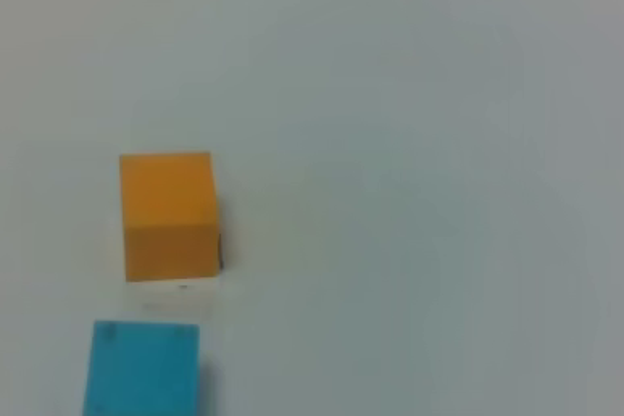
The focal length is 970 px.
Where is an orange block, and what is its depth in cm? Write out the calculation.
Position in the image: (171, 210)
Opposite edges: (167, 156), (174, 278)
Size in the image = sqrt((174 - 167)**2 + (278 - 156)**2) = 122 px
Real size ~ 5.4 cm
Depth = focal length * real size / size in the image = 970 * 5.4 / 122 = 42.9 cm
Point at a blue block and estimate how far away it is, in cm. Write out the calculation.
Position in the image: (142, 371)
Opposite edges: (87, 391), (198, 395)
Size in the image = sqrt((198 - 87)**2 + (395 - 391)**2) = 111 px
Real size ~ 4.0 cm
Depth = focal length * real size / size in the image = 970 * 4.0 / 111 = 35.0 cm
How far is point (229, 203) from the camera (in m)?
0.463
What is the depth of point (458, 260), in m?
0.451
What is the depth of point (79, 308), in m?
0.419
